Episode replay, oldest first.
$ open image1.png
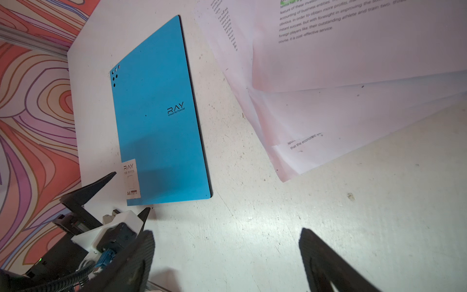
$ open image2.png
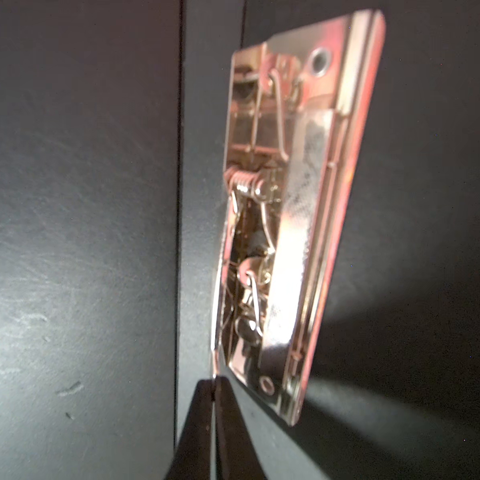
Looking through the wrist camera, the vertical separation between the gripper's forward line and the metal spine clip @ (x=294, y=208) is 62 millimetres up.
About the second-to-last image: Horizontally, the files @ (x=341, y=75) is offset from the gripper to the right.
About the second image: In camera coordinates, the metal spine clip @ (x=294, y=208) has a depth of 72 millimetres.
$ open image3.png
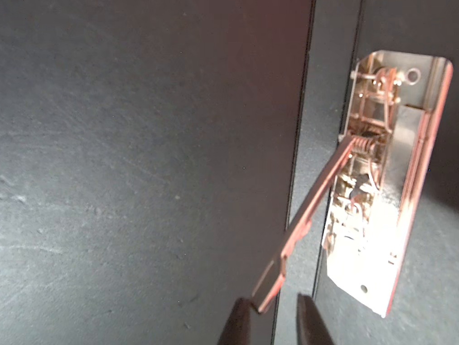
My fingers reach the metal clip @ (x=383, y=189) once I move 46 millimetres to the right, 17 millimetres up and 38 millimetres forward.
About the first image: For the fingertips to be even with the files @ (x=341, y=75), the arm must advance 121 millimetres.
